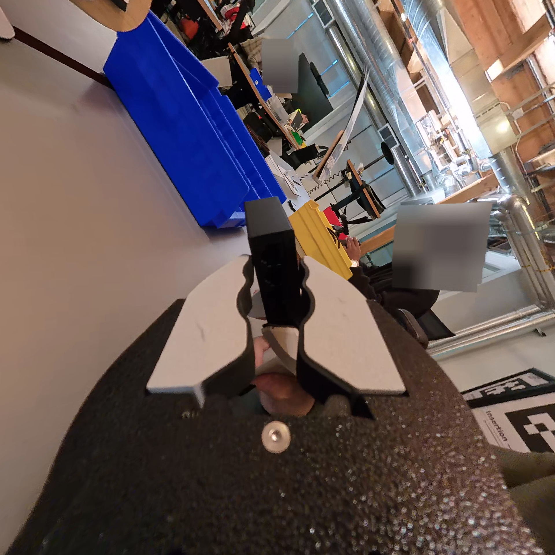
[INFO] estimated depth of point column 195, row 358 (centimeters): 7
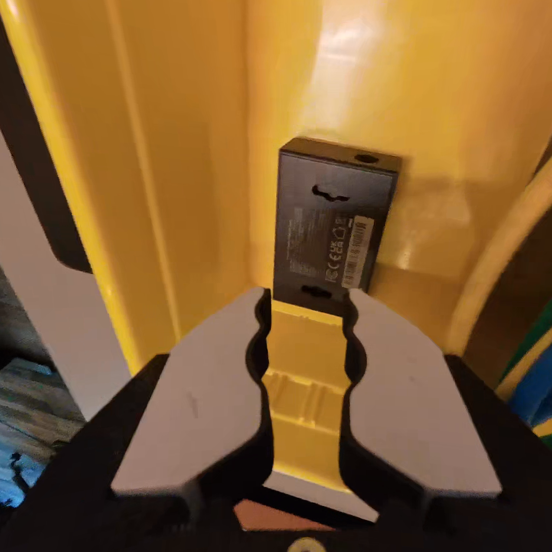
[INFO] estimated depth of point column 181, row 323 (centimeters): 17
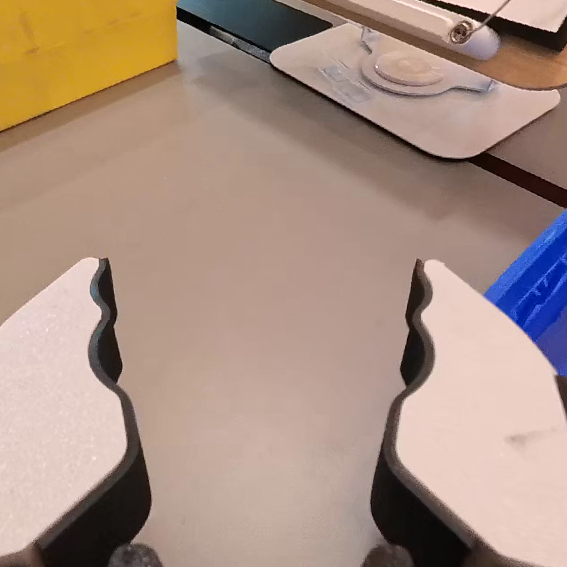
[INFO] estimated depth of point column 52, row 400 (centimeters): 8
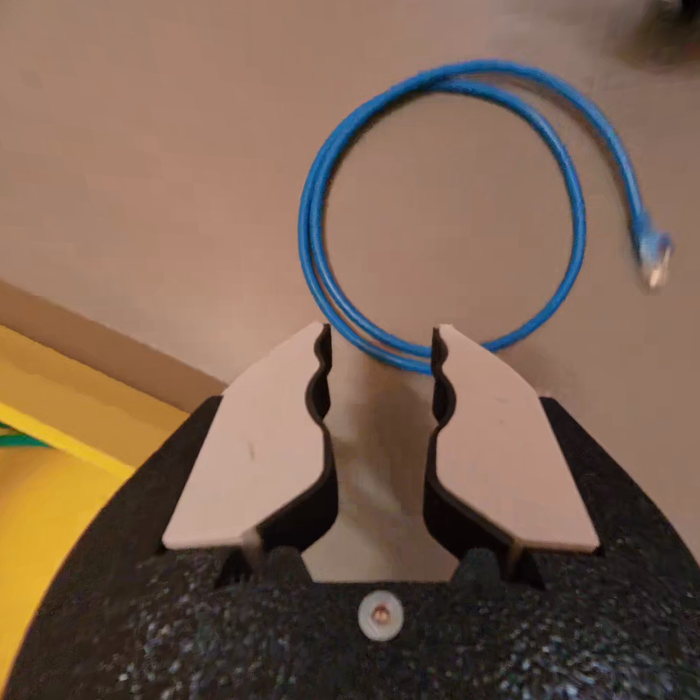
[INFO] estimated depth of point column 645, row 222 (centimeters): 18
